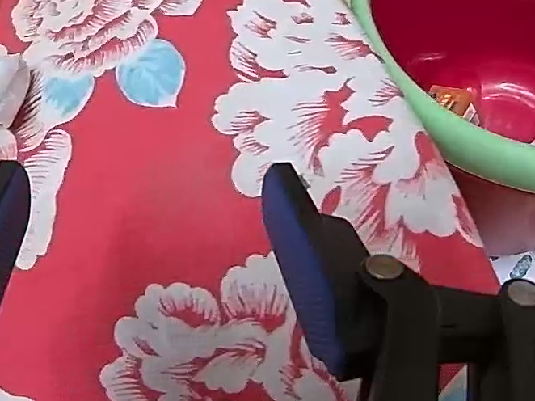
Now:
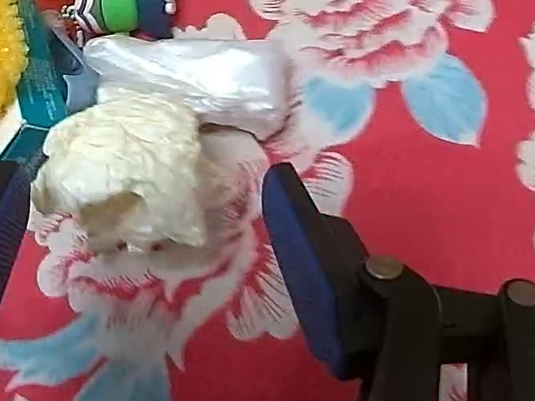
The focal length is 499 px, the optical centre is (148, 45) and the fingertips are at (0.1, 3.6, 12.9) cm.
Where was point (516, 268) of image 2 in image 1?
[208, 201]
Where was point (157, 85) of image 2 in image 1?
out of view
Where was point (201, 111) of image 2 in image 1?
out of view
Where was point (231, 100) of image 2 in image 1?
out of view
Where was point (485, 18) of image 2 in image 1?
[194, 2]
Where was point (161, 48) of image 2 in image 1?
out of view
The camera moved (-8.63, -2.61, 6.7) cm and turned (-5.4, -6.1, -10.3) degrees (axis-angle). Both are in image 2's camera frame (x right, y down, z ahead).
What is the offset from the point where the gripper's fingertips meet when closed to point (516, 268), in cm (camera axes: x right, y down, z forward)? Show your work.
In image 1: (208, 201)
Lens distortion: too large to triangulate
Estimated depth ≈ 11.8 cm
Right of the camera ≈ 12.1 cm
Down from the camera ≈ 7.3 cm
From the fingertips = (right, down, depth) − fingertips = (12.1, 7.3, 11.8) − (0.1, 3.6, 12.9) = (12.0, 3.7, -1.1) cm
Would the fingertips close on that exact spot? no
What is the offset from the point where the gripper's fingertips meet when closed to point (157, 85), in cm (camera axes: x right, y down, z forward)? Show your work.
In image 1: out of view, so can't triangulate
Estimated depth ≈ 17.3 cm
Right of the camera = (x − centre x) × depth / focal length = (157 − 148) × 17.3 / 499 = 0.3 cm
Down from the camera = (y − centre y) × depth / focal length = (85 − 45) × 17.3 / 499 = 1.4 cm
From the fingertips = (right, down, depth) − fingertips = (0.3, 1.4, 17.3) − (0.1, 3.6, 12.9) = (0.2, -2.2, 4.4) cm
Would the fingertips close on that exact spot? no
